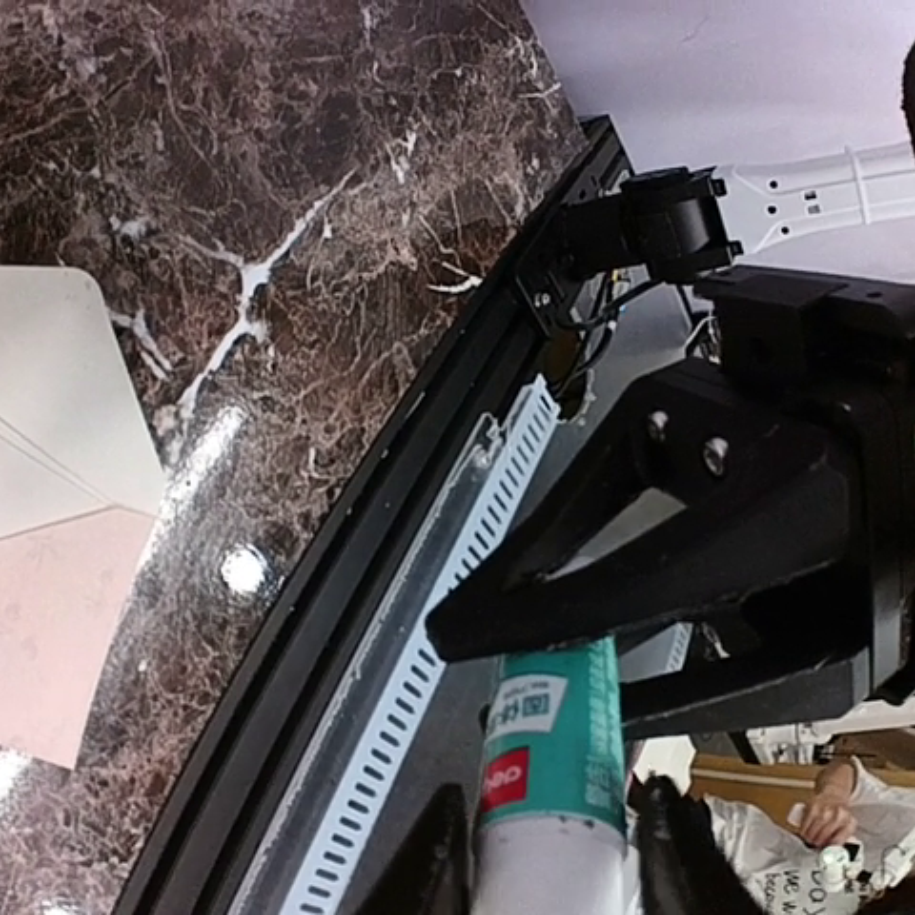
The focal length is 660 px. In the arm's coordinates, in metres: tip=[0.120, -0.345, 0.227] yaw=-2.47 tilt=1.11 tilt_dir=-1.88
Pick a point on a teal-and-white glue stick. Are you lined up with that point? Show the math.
Teal-and-white glue stick: pixel (549, 818)
Where the gripper would land if lowered vertically: (80, 638)
Error right in the image ≈ -0.013 m (measured parallel to the ground, though from here the point appears right of the landing spot)
Error up in the image ≈ 0.006 m (measured parallel to the ground, though from here the point appears below the landing spot)
Image right, in the arm's axes = (cos(yaw), sin(yaw)) = (cos(-2.47), sin(-2.47)) = (-0.783, -0.622)
Image up, in the arm's axes = (-sin(yaw), cos(yaw)) = (0.622, -0.783)
Move = error right × image right + error up × image up = -0.013 × (-0.783, -0.622) + 0.006 × (0.622, -0.783) = (0.014, 0.003) m
Target = tip + move = (0.120, -0.345) + (0.014, 0.003) = (0.134, -0.342) m
Distance to move = √(0.014² + 0.003²) = 0.014 m
Lined up (within 0.02 m)? 0.014 < 0.02, so yes
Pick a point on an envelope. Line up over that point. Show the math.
Envelope: pixel (54, 471)
Where the gripper would land if lowered vertically: (80, 638)
Error right in the image ≈ -0.012 m
Error up in the image ≈ 0.064 m
Image right, in the arm's axes = (cos(yaw), sin(yaw)) = (cos(-2.47), sin(-2.47)) = (-0.783, -0.622)
Image up, in the arm's axes = (-sin(yaw), cos(yaw)) = (0.622, -0.783)
Move = error right × image right + error up × image up = -0.012 × (-0.783, -0.622) + 0.064 × (0.622, -0.783) = (0.049, -0.043) m
Target = tip + move = (0.120, -0.345) + (0.049, -0.043) = (0.169, -0.388) m
Distance to move = √(0.049² + (-0.043)²) = 0.065 m
Already lined up (within 0.02 m)? 0.065 ≥ 0.02, so no
